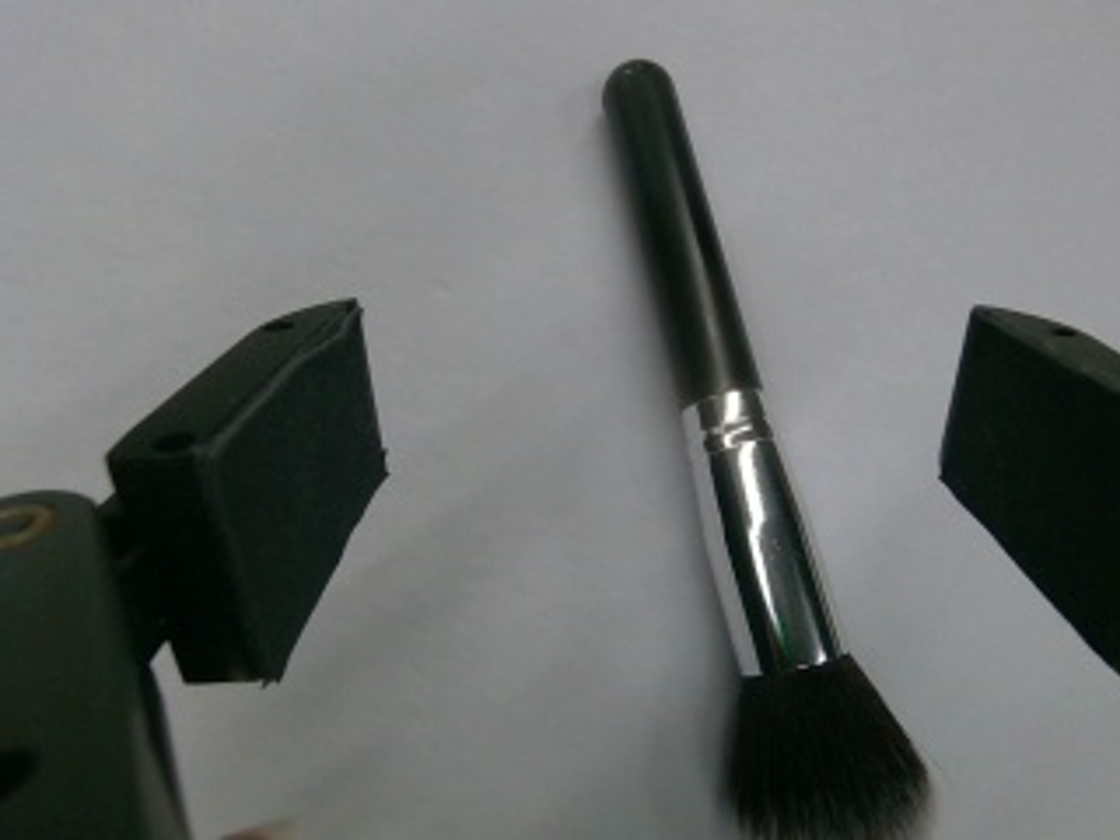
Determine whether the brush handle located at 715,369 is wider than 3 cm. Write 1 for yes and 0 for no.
0
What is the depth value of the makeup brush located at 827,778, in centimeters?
around 13.0 cm
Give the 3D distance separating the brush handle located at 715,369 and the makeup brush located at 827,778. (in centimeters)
around 7.6 cm
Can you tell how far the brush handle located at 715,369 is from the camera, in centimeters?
around 14.9 cm
